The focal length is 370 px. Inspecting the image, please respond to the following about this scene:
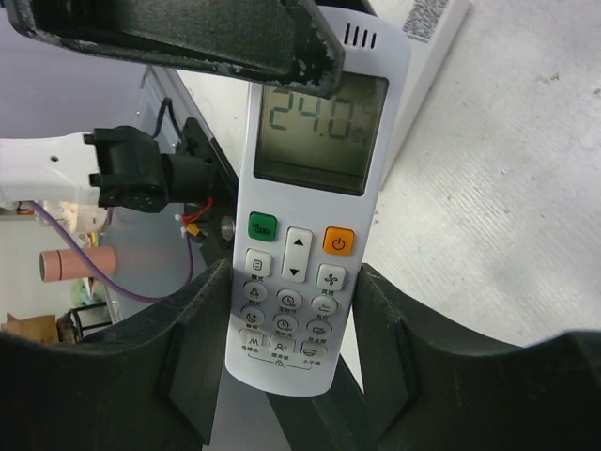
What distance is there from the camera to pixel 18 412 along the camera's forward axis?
4.0 centimetres

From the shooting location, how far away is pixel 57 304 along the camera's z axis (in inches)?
111.43

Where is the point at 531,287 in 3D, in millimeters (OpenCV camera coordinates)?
(144, 39, 227)

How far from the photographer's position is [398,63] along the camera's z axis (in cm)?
10.4

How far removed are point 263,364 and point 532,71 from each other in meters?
0.229

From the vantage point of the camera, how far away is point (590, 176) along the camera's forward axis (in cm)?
20.4

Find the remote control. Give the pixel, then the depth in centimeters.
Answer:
(300, 234), 12.4 centimeters

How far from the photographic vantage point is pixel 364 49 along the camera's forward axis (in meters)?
0.103

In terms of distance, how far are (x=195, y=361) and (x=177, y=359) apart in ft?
0.053

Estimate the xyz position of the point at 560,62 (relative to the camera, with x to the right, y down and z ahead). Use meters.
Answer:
(0.152, -0.094, 0.213)

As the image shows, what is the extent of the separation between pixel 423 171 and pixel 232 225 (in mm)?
254

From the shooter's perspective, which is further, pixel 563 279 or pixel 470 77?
pixel 470 77

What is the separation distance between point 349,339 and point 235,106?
12.12 inches

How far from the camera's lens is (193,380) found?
9.5 centimetres

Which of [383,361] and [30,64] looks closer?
[383,361]

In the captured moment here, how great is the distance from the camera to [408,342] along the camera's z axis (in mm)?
78

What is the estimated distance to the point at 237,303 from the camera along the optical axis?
139mm

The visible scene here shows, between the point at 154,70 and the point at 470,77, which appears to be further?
the point at 154,70
